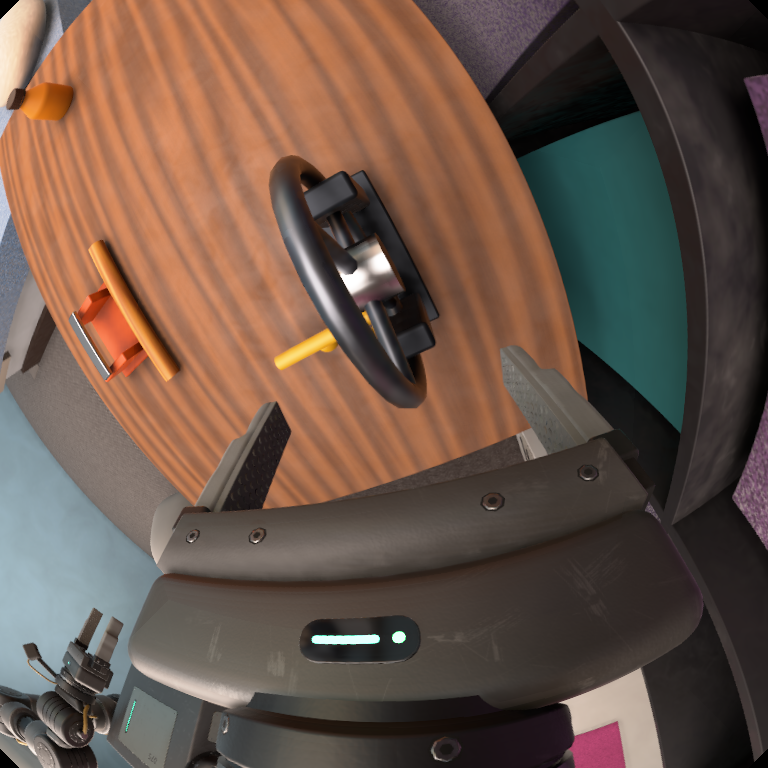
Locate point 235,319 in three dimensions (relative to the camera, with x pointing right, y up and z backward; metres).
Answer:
(-0.172, 0.075, -0.338)

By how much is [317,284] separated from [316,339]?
18.4cm

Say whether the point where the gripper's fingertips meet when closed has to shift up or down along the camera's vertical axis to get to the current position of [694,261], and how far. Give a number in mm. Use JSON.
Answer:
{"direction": "up", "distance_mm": 77}

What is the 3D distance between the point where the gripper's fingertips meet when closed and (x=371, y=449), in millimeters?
280

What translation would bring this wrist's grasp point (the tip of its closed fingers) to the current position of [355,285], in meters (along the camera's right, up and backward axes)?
(-0.019, 0.063, -0.031)

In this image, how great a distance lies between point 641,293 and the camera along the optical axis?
26.0cm

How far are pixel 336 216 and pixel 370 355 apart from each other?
129 millimetres

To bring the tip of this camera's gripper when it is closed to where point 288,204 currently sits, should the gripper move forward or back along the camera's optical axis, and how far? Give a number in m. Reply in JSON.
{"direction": "back", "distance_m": 0.039}

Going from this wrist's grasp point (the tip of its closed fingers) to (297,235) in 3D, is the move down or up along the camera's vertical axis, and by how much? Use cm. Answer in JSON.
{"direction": "up", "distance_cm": 6.2}

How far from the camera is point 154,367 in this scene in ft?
1.223

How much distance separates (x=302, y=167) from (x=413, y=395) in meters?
0.145

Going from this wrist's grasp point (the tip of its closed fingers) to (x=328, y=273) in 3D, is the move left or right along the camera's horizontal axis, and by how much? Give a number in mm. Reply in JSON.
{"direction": "left", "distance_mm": 24}

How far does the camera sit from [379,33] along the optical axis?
0.179m

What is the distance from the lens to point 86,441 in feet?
5.305

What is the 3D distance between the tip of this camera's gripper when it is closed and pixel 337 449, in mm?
290

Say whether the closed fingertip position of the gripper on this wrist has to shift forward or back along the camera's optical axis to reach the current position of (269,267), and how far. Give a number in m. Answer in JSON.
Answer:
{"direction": "forward", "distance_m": 0.156}

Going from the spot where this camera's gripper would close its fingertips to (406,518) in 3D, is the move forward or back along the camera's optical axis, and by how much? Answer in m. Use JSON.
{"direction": "back", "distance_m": 0.095}

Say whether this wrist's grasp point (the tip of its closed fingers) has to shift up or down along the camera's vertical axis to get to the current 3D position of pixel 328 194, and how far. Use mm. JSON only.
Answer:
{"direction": "up", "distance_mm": 127}

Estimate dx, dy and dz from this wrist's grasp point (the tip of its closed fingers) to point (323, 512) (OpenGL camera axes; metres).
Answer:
(-0.016, -0.024, 0.088)

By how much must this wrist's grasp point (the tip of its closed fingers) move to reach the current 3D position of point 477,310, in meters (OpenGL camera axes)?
(0.097, 0.082, -0.171)
